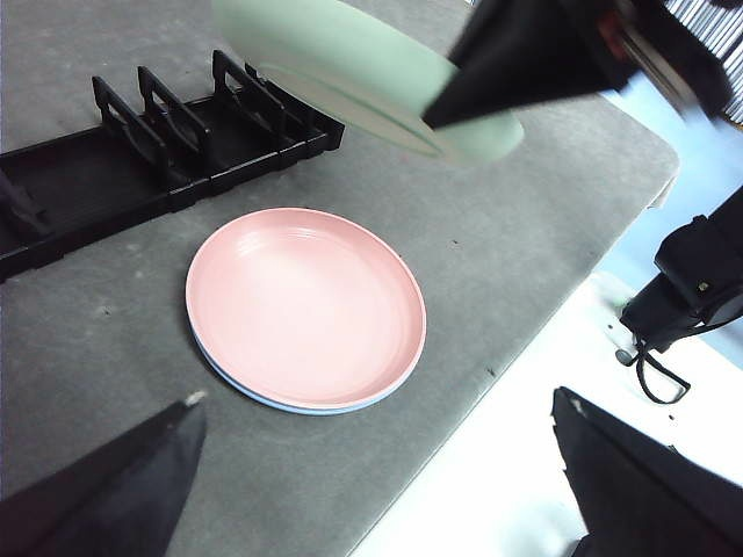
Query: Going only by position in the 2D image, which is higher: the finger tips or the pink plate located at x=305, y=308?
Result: the pink plate located at x=305, y=308
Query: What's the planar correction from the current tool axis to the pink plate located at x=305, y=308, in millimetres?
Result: left 67; down 116
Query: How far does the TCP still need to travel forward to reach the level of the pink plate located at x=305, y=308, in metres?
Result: 0.322
